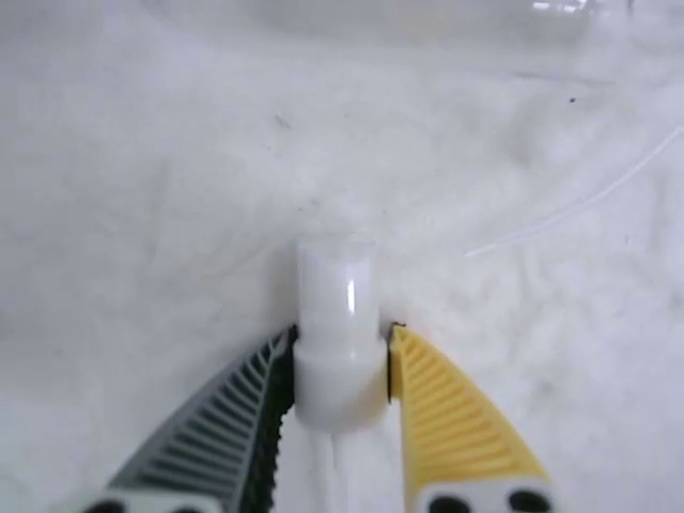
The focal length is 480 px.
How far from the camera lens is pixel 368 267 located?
111mm

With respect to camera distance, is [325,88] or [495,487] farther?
[325,88]

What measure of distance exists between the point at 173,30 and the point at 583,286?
12.3 cm

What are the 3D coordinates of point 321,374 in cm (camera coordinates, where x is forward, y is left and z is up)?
(11.1, 0.5, -2.7)

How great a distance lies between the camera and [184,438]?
87 mm

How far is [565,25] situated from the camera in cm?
11.8

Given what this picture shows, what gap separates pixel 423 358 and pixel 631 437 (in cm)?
8.7

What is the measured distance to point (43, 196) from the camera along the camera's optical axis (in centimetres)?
11.1

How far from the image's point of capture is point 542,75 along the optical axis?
120mm

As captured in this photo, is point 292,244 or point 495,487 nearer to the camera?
point 495,487

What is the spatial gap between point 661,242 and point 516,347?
50 mm

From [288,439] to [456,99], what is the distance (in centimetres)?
10.1

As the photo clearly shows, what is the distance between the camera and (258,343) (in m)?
0.126

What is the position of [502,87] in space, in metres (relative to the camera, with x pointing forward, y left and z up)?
(0.120, -0.039, 0.042)

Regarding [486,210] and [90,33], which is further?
[486,210]

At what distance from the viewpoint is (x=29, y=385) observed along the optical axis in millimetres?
121

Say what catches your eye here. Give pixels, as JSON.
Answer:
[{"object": "thin clear tube", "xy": [577, 208]}]

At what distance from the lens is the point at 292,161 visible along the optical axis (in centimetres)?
11.7
